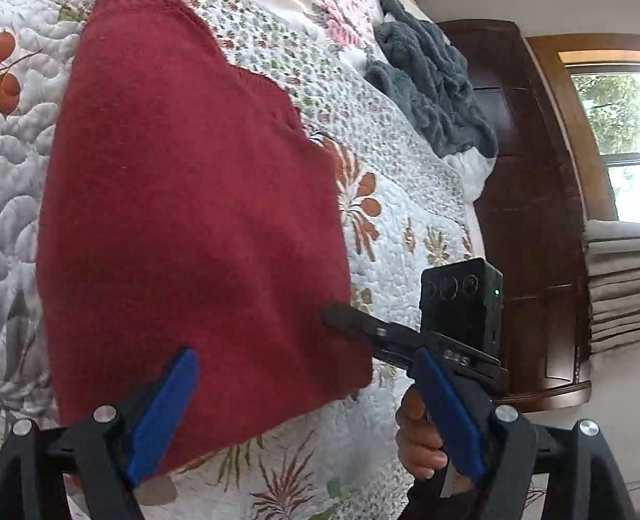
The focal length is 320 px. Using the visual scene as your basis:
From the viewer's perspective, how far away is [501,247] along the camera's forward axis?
1.088m

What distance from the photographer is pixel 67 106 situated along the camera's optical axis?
0.388 ft

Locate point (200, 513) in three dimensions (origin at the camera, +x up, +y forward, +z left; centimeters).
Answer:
(-17.6, 16.0, 8.1)

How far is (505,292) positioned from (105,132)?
1251 mm

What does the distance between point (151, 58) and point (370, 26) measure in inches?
26.87

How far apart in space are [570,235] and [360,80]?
1.071 meters

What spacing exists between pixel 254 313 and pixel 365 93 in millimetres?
438

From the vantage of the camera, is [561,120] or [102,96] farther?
[561,120]

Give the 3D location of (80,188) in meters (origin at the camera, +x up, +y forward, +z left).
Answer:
(0.036, 0.123, 0.116)

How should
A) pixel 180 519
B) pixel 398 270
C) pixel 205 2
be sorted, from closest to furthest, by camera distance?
1. pixel 180 519
2. pixel 205 2
3. pixel 398 270

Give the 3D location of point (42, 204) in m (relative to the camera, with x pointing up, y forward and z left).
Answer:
(0.030, 0.118, 0.143)

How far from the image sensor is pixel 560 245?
1001 millimetres

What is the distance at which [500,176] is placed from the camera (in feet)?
3.602

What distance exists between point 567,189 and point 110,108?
1.434 m

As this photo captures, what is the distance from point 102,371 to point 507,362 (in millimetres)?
1267

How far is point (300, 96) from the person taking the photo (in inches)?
13.70

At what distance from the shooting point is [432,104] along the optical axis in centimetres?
78.2

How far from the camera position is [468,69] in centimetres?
117.1

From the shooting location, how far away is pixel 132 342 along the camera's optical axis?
0.138 meters

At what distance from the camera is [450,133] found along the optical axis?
0.843 meters

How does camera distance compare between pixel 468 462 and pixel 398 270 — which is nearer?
pixel 468 462

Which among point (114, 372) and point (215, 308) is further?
point (215, 308)

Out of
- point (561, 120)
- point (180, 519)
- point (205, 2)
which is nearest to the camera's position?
point (180, 519)
